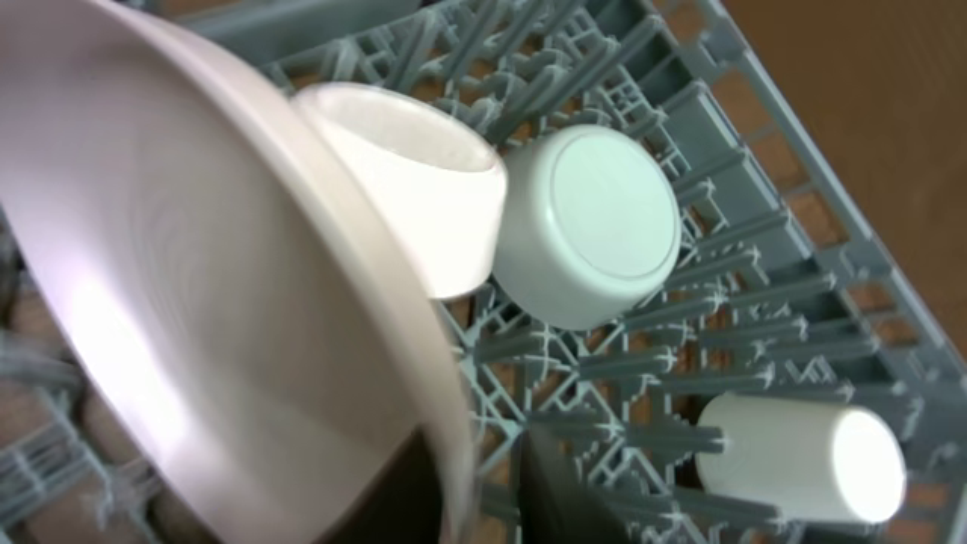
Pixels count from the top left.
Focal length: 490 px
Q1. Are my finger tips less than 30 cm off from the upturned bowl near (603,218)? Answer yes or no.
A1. Yes.

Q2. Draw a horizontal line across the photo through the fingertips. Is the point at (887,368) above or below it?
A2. Above.

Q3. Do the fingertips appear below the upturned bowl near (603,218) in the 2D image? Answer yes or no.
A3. Yes.

